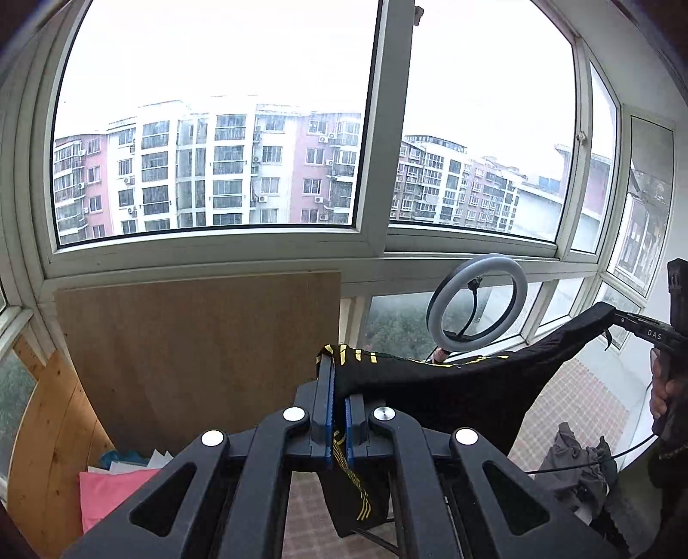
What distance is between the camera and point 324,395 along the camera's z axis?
0.088 metres

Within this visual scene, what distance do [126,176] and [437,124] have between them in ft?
1.962

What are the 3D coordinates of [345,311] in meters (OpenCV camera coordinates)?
(0.013, 0.044, 0.569)

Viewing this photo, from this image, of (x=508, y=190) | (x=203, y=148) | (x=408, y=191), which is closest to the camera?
(x=203, y=148)

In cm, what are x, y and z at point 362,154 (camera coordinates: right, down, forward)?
(3.8, -23.0, 40.7)

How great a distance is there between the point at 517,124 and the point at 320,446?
2.666ft

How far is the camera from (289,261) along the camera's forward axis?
1.368ft

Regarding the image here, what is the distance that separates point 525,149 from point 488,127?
179mm

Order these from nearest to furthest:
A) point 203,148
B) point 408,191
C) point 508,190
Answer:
point 203,148
point 408,191
point 508,190

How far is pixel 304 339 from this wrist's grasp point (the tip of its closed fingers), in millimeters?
331

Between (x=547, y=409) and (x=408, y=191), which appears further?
(x=547, y=409)

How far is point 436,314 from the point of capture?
0.510m

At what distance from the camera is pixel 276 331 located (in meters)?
0.430

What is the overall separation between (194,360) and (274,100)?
44.9 centimetres

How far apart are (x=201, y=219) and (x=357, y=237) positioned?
26.8 centimetres

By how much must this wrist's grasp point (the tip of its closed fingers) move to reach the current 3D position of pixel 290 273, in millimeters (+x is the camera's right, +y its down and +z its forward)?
(-76, -62, 277)

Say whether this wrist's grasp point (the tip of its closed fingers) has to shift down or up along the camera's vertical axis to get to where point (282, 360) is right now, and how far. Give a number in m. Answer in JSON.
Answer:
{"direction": "down", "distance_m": 0.090}

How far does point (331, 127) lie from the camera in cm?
38.3

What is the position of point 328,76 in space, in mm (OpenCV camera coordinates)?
(-19, -354, 332)

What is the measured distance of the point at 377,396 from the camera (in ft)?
0.316

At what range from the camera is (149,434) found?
40.1cm

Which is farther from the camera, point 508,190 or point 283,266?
point 508,190

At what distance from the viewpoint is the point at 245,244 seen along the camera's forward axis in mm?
386

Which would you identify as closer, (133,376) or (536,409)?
(133,376)

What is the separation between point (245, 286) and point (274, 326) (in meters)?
0.085

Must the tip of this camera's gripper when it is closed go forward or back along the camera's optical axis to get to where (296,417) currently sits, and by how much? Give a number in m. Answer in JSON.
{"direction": "back", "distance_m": 0.056}

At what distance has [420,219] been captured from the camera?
1.795ft
